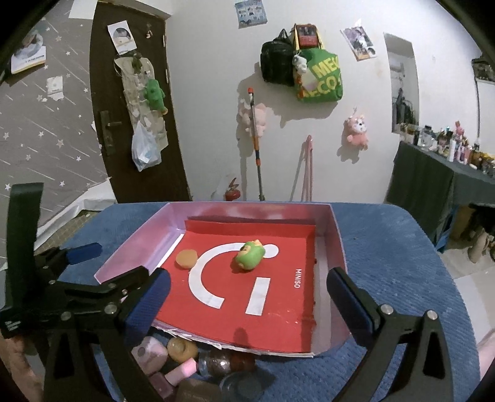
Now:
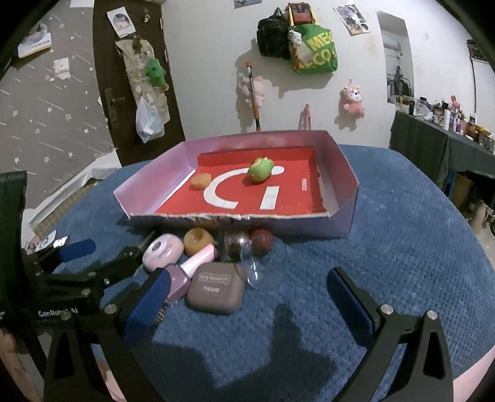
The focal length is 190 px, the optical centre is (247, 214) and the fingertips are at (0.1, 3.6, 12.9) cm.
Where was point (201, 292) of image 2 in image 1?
out of view
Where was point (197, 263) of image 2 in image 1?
[180, 376]
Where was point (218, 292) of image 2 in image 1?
out of view
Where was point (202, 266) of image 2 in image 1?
[185, 382]
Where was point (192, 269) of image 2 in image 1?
[176, 381]
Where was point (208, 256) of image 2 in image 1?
[191, 371]
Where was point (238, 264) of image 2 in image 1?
[218, 388]
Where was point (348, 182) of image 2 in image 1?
[342, 319]
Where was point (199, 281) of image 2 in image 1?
[182, 397]
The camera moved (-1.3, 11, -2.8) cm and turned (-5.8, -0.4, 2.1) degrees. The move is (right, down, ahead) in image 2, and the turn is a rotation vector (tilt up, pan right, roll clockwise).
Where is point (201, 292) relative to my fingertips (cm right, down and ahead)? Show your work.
Match in image 1: out of view, so can't triangulate
Depth ≈ 14.9 cm
Right of the camera ≈ -4.0 cm
Down from the camera ≈ 6.6 cm
From the fingertips = (right, down, depth) - fingertips = (-4.0, 6.6, 14.9) - (0.1, 3.6, 12.9) = (-4.1, 3.0, 2.0) cm
Is that point where the fingertips would close? no
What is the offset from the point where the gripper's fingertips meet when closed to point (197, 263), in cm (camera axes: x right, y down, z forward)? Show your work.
Match in image 1: (180, 376)
Lens distortion: too large to triangulate
Depth ≈ 18.2 cm
Right of the camera ≈ -5.1 cm
Down from the camera ≈ 4.8 cm
From the fingertips = (right, down, depth) - fingertips = (-5.1, 4.8, 18.2) - (0.1, 3.6, 12.9) = (-5.2, 1.2, 5.3) cm
Is that point where the fingertips would close? no
